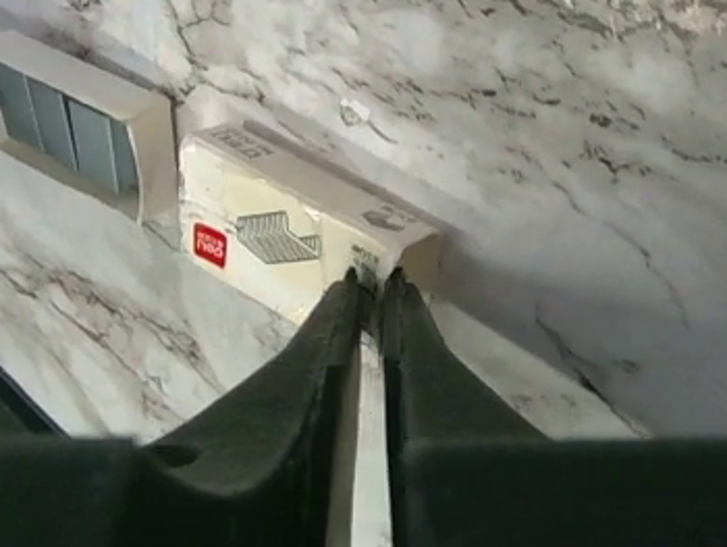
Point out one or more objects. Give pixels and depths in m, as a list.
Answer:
- sleeve (291, 233): 0.155 m

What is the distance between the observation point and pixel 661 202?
117 mm

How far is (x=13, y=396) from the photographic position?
386mm

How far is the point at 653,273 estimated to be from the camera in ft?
0.405

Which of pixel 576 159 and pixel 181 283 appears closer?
pixel 576 159

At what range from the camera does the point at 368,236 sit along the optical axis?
14.4 centimetres

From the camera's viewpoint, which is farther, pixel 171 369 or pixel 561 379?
pixel 171 369

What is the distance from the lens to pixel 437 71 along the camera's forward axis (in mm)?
133

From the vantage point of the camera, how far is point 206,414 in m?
0.090

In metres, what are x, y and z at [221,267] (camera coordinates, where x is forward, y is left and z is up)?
(0.173, 0.029, 0.002)

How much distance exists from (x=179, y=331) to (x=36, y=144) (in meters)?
0.065

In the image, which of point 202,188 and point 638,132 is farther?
point 202,188

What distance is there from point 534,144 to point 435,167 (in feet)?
0.073

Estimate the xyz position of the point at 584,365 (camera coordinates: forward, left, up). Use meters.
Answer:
(0.142, -0.038, -0.016)

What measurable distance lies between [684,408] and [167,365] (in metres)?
0.163

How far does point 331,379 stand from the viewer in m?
0.101

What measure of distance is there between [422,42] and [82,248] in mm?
159

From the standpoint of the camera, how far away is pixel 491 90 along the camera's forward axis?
0.418 ft
